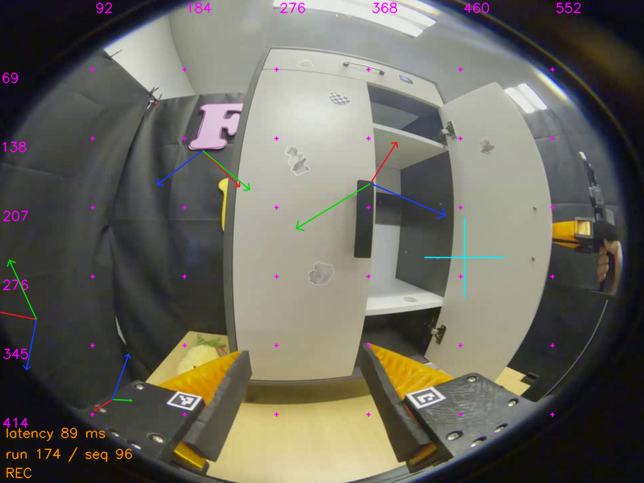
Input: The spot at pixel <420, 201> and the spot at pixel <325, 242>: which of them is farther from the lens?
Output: The spot at pixel <420, 201>
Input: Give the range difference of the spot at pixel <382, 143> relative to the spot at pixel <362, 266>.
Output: 111 mm
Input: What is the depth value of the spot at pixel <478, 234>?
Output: 383 mm
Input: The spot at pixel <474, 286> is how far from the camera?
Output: 384 mm
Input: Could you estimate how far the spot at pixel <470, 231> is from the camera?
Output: 409 mm
